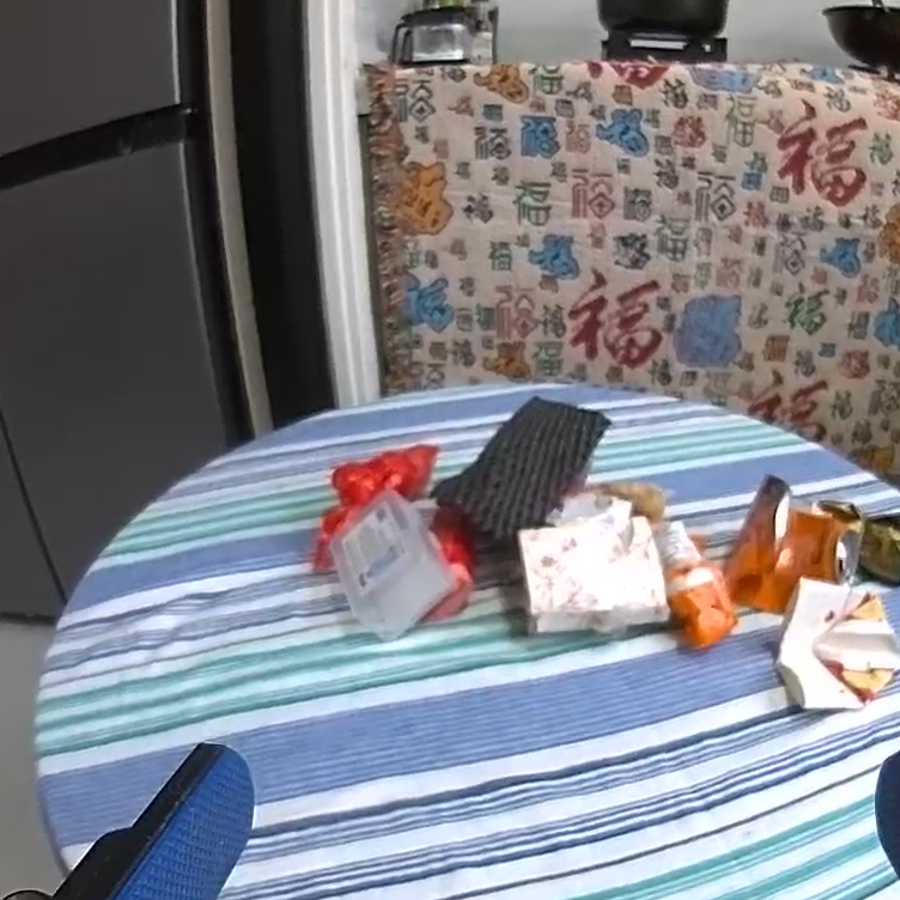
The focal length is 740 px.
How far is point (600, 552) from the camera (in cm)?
41.4
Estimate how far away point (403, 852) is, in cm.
29.8
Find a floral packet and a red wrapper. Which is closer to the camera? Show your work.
Floral packet: at (579, 576), depth ≈ 40.2 cm
Red wrapper: at (384, 478), depth ≈ 48.1 cm
Comparison: 40.2 < 48.1
Answer: floral packet
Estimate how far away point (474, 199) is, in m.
0.774
